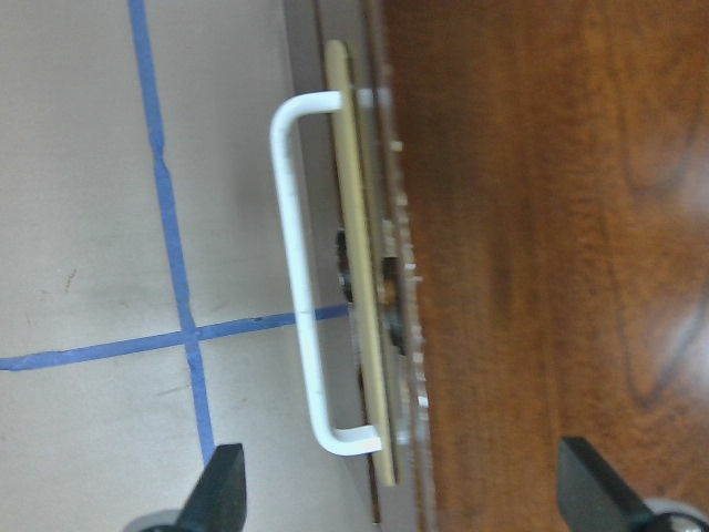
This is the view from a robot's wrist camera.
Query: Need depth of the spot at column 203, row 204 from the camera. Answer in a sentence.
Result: The camera depth at the spot at column 203, row 204 is 36.2 cm.
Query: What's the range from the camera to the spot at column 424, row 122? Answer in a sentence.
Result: The spot at column 424, row 122 lies at roughly 17.3 cm from the camera.
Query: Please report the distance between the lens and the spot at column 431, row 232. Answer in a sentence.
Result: In camera coordinates, the spot at column 431, row 232 has a depth of 18.0 cm.
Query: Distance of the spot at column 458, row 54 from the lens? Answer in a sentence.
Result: The z-distance from the camera to the spot at column 458, row 54 is 17.2 cm.
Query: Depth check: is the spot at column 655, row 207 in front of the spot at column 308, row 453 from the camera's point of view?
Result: Yep
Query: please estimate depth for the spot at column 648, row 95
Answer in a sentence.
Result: From the lens, the spot at column 648, row 95 is about 19.3 cm away.
